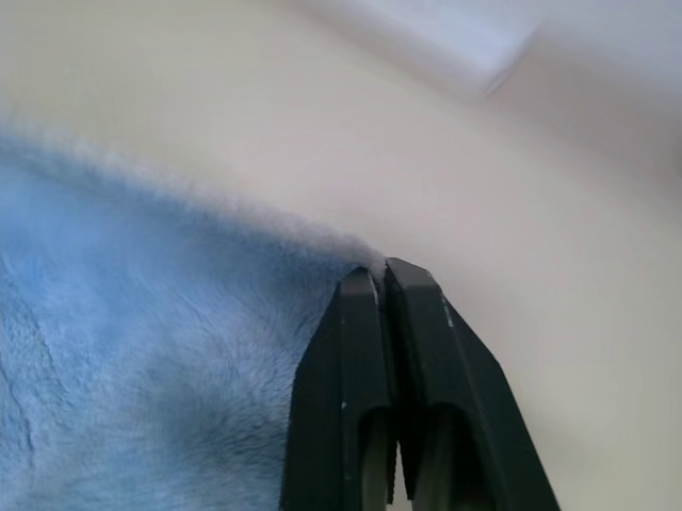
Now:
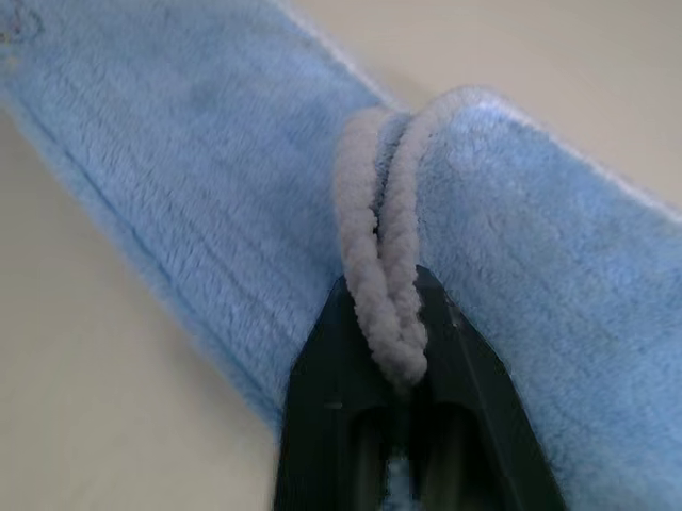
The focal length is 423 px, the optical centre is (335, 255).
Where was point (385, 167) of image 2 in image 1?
moved
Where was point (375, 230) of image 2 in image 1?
moved
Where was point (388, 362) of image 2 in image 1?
moved
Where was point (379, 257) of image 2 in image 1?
moved
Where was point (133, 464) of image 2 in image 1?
out of view
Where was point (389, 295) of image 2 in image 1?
moved
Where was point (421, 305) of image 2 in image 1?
moved
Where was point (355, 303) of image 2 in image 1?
moved
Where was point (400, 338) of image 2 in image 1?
moved
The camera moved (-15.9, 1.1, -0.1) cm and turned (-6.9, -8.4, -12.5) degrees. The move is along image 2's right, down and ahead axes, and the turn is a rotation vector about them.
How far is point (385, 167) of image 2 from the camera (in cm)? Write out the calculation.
Same point in image 1: it moved, so can't triangulate
Depth ≈ 9.3 cm
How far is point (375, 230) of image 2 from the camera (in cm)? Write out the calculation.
Same point in image 1: it moved, so can't triangulate
Depth ≈ 7.8 cm
